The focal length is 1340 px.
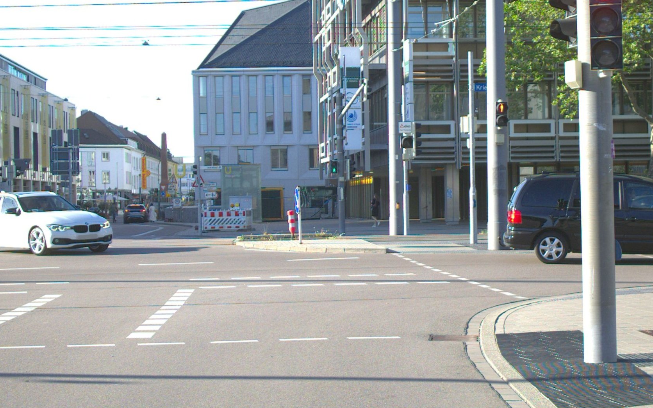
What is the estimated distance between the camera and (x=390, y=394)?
32.6 ft

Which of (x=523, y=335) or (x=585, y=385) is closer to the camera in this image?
(x=585, y=385)

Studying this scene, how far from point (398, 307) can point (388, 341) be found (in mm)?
3813

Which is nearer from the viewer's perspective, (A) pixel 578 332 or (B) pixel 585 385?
(B) pixel 585 385

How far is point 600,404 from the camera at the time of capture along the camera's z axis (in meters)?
9.30

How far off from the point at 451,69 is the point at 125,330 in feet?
175

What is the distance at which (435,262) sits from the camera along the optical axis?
25918 mm

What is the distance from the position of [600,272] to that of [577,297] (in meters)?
4.75

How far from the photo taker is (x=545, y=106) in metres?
70.4

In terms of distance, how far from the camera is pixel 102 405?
953 cm

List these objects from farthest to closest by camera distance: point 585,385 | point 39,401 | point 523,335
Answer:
point 523,335 → point 585,385 → point 39,401

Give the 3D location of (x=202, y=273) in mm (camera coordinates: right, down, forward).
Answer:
(-2222, 1237, 24098)

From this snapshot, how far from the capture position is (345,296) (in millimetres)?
18999

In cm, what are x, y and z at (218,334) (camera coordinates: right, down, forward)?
(-113, 135, 1401)

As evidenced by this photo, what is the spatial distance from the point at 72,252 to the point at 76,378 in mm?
20672

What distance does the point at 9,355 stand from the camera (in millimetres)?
12171

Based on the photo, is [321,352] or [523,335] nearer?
[321,352]

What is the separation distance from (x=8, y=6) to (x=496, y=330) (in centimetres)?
2546

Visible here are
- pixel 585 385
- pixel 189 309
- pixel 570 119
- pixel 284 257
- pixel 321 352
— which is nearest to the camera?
pixel 585 385

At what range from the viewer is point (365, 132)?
219 feet

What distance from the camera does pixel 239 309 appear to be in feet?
56.0

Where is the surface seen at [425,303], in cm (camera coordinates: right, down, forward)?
(132, 132, 1783)

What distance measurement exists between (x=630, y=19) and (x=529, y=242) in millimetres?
33954
